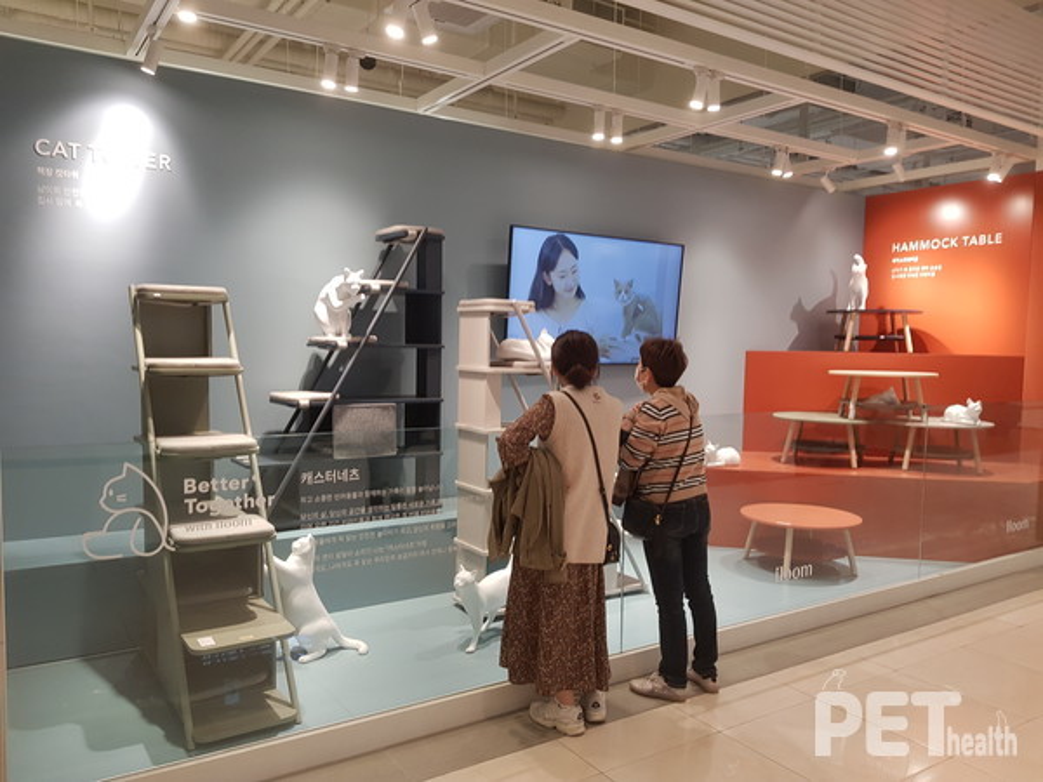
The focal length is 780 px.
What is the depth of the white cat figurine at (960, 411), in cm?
543.6
